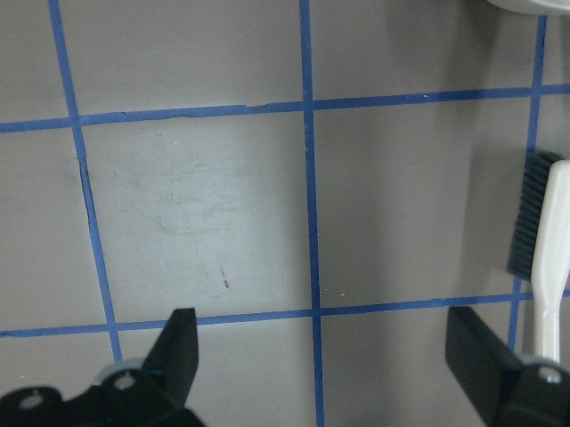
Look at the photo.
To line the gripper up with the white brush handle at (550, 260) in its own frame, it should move 9.9 inches right and 2.6 inches down.
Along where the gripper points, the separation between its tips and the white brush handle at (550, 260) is 10.6 inches.
